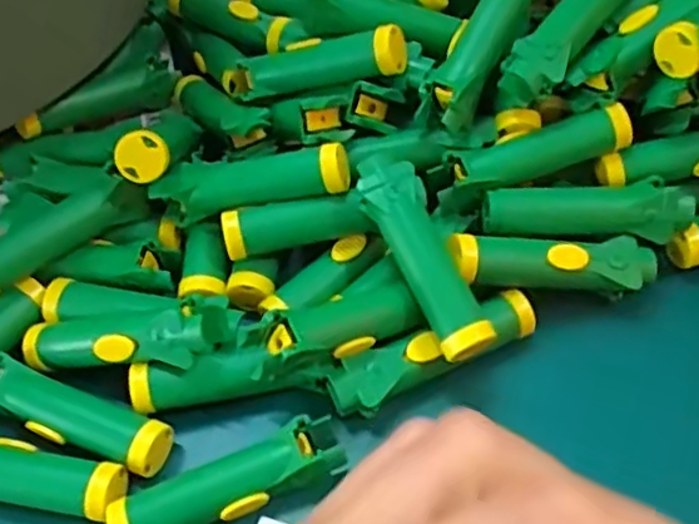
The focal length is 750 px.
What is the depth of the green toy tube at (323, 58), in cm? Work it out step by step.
Edge pixels: (243, 76), (407, 47)
Physical span ≈ 7.1 cm
Span in the image = √((407 - 243)² + (76 - 47)²) = 167 px
Depth = focal length · physical span / span in the image = 750 · 7.1 / 167 = 31.9 cm
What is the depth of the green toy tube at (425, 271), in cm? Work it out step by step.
Edge pixels: (371, 156), (471, 356)
Physical span ≈ 8.2 cm
Span in the image = √((471 - 371)² + (356 - 156)²) = 224 px
Depth = focal length · physical span / span in the image = 750 · 8.2 / 224 = 27.5 cm
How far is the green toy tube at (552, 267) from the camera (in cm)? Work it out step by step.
Edge pixels: (455, 262), (657, 266)
Physical span ≈ 7.7 cm
Span in the image = √((657 - 455)² + (266 - 262)²) = 202 px
Depth = focal length · physical span / span in the image = 750 · 7.7 / 202 = 28.6 cm
